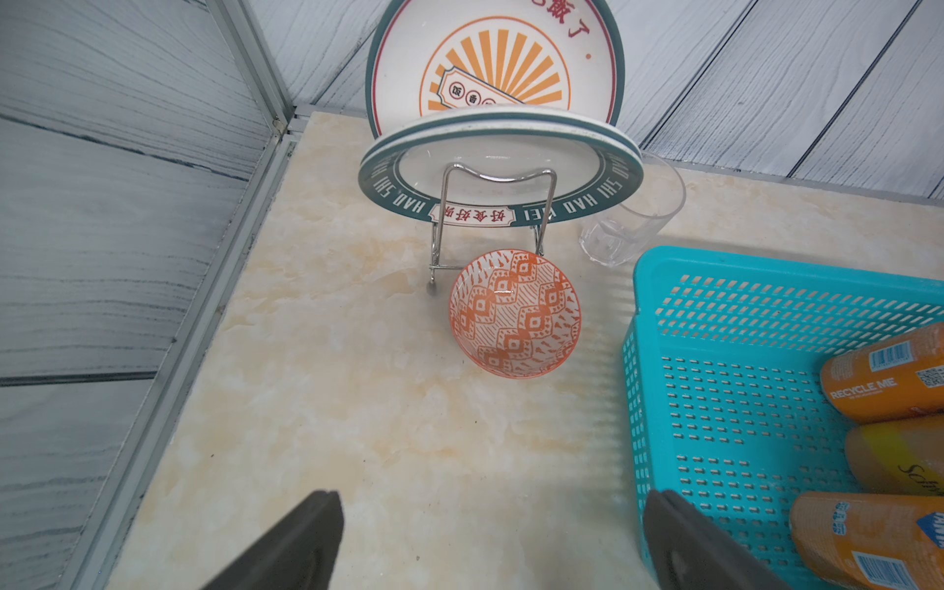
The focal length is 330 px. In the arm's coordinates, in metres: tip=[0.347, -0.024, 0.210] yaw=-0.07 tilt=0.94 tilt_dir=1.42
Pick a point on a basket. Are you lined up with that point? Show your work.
Basket: at (739, 326)
Spot straight below the gripper: (456, 494)
Offset right in the image ≈ 0.262 m
Offset up in the image ≈ 0.135 m
Image right, in the arm's axes = (cos(yaw), sin(yaw)) = (cos(-0.07), sin(-0.07)) = (0.998, -0.070)
Image up, in the arm's axes = (-sin(yaw), cos(yaw)) = (0.070, 0.998)
Move = offset right * image right + offset up * image up = 0.262 * (0.998, -0.070) + 0.135 * (0.070, 0.998) = (0.271, 0.116) m
Goal = tip + move = (0.347, -0.024) + (0.271, 0.116) = (0.618, 0.092) m
Distance to move = sqrt(0.271^2 + 0.116^2) = 0.295 m
Lined up (within 0.02 m)? 0.295 >= 0.02, so no
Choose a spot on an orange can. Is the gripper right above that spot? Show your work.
Orange can: at (857, 373)
Spot straight below the gripper: (456, 494)
Offset right in the image ≈ 0.364 m
Offset up in the image ≈ 0.094 m
Image right, in the arm's axes = (cos(yaw), sin(yaw)) = (cos(-0.07), sin(-0.07)) = (0.998, -0.070)
Image up, in the arm's axes = (-sin(yaw), cos(yaw)) = (0.070, 0.998)
Move = offset right * image right + offset up * image up = 0.364 * (0.998, -0.070) + 0.094 * (0.070, 0.998) = (0.370, 0.068) m
Goal = tip + move = (0.347, -0.024) + (0.370, 0.068) = (0.717, 0.044) m
Distance to move = sqrt(0.370^2 + 0.068^2) = 0.376 m
Lined up (within 0.02 m)? 0.376 >= 0.02, so no
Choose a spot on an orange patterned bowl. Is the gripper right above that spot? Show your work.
Orange patterned bowl: at (513, 300)
Spot straight below the gripper: (456, 494)
Offset right in the image ≈ 0.050 m
Offset up in the image ≈ 0.162 m
Image right, in the arm's axes = (cos(yaw), sin(yaw)) = (cos(-0.07), sin(-0.07)) = (0.998, -0.070)
Image up, in the arm's axes = (-sin(yaw), cos(yaw)) = (0.070, 0.998)
Move = offset right * image right + offset up * image up = 0.050 * (0.998, -0.070) + 0.162 * (0.070, 0.998) = (0.061, 0.158) m
Goal = tip + move = (0.347, -0.024) + (0.061, 0.158) = (0.408, 0.134) m
Distance to move = sqrt(0.061^2 + 0.158^2) = 0.169 m
Lined up (within 0.02 m)? 0.169 >= 0.02, so no
